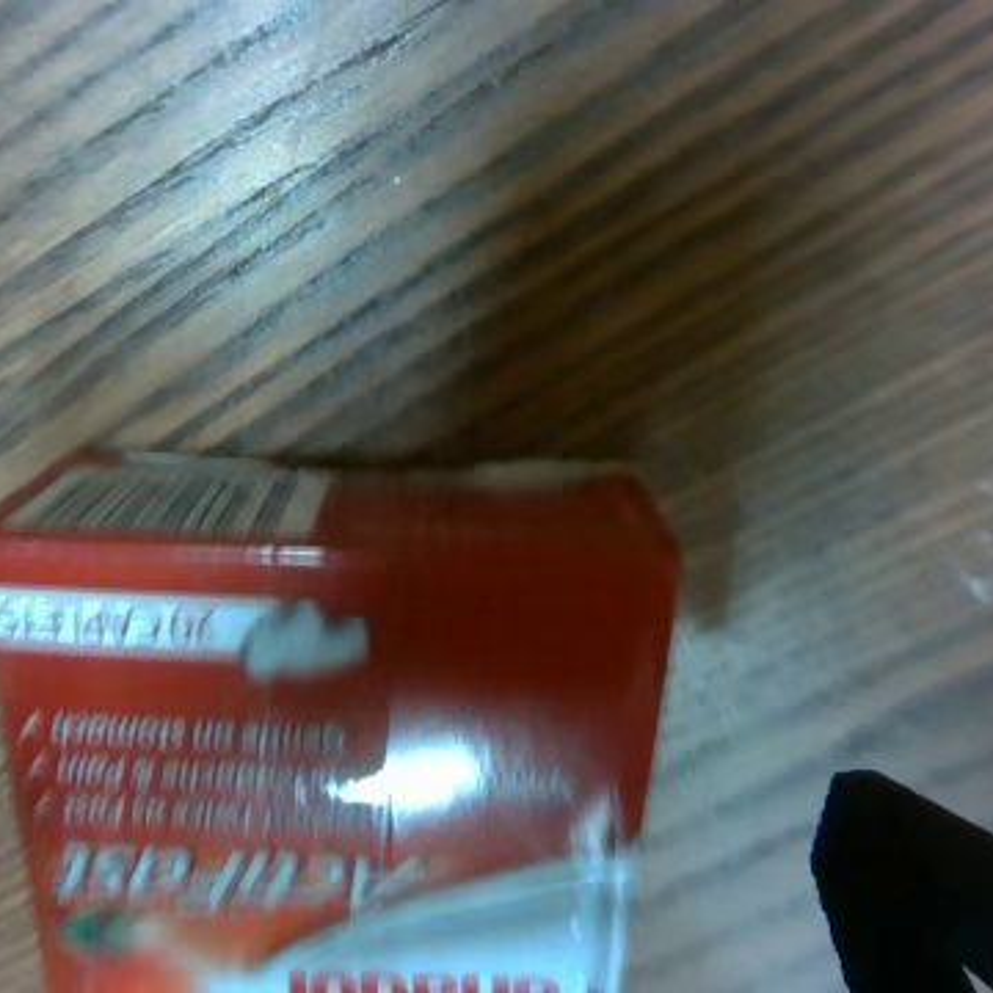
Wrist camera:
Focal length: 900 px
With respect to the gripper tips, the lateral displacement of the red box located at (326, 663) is 5mm to the left.
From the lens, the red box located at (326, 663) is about 87mm away.
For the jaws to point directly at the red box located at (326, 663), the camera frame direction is up.
